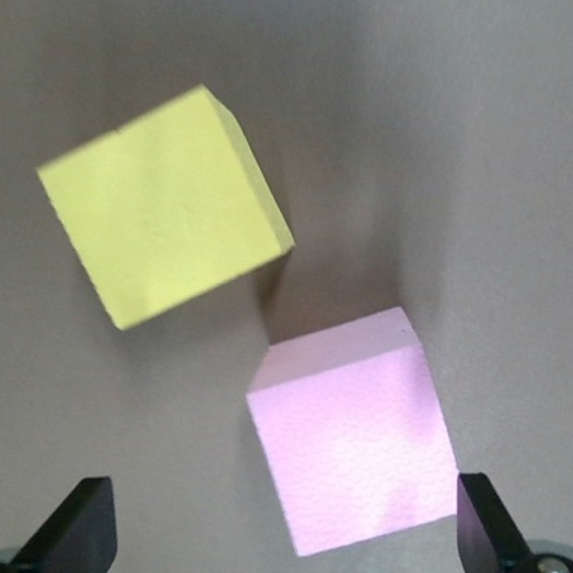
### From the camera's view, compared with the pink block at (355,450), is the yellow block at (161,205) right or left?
Left.

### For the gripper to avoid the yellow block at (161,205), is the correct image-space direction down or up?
Down.

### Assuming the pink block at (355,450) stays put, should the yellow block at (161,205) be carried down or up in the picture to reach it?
Down.

